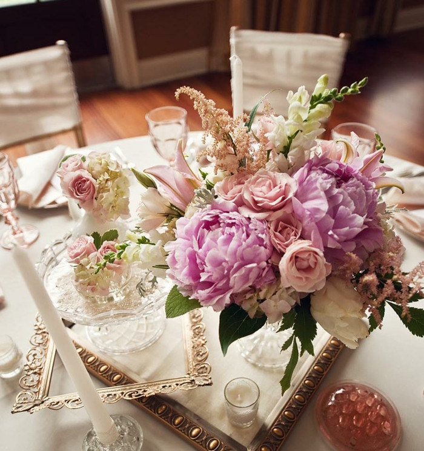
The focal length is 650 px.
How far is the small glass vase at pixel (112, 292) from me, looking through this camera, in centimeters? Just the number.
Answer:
107.8
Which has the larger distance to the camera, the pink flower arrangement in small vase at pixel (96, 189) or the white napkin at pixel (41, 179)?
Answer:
white napkin
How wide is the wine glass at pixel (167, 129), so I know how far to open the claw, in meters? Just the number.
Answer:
0.081
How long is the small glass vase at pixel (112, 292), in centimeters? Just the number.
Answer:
7.9
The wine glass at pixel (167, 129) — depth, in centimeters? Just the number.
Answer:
133.8
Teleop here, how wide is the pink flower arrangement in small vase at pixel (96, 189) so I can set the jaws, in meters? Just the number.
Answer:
0.127
